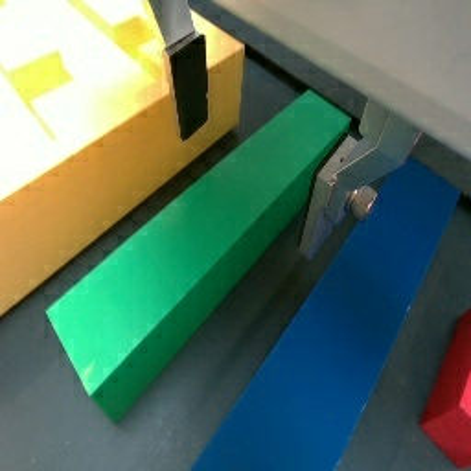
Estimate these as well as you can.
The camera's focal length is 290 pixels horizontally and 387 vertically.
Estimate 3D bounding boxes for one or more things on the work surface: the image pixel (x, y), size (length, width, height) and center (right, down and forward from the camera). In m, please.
- green rectangular block: [118, 328], [0.194, 0.041, 0.036], [-0.001, -0.006, 0.174] m

